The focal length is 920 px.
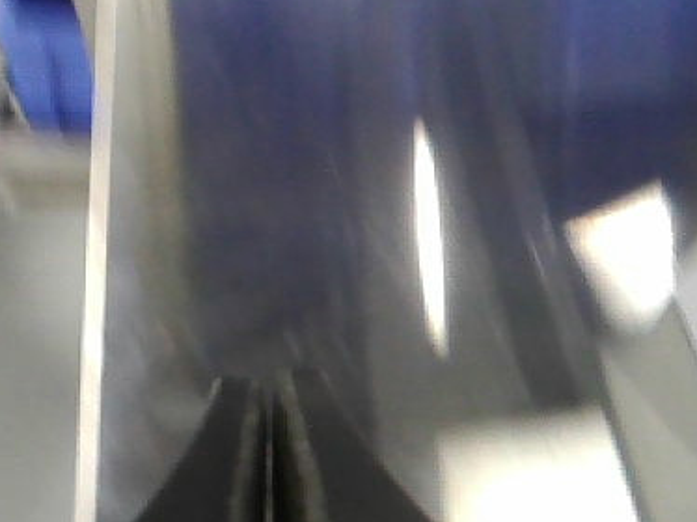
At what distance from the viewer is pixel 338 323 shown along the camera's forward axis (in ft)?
1.02

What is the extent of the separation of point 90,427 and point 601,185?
0.20 meters

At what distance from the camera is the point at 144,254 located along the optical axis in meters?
0.32

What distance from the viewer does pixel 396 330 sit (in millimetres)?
313

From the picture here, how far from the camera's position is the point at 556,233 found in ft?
1.11

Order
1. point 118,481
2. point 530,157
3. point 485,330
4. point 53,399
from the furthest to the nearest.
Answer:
point 53,399, point 530,157, point 485,330, point 118,481

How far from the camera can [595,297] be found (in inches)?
12.86

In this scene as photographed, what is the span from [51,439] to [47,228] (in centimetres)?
29.6

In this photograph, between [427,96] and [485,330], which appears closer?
[485,330]

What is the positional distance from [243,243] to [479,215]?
8.6 centimetres

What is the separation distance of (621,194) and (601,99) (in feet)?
0.14

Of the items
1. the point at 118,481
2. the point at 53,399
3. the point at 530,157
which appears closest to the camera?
the point at 118,481

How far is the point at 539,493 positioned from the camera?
0.29 metres

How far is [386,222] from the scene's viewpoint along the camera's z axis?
13.06 inches

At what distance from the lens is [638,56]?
1.254 ft

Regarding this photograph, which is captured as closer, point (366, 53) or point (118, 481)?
point (118, 481)

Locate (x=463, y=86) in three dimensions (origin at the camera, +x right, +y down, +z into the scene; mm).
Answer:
(45, -69, 366)

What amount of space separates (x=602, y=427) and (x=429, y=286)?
70 millimetres

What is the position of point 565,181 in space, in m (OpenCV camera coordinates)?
(0.079, -0.029, 0.348)

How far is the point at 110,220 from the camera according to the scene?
0.32 meters

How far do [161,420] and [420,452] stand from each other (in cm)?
8.2

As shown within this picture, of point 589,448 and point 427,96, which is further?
point 427,96

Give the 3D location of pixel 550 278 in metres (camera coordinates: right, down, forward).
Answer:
(0.069, 0.006, 0.328)
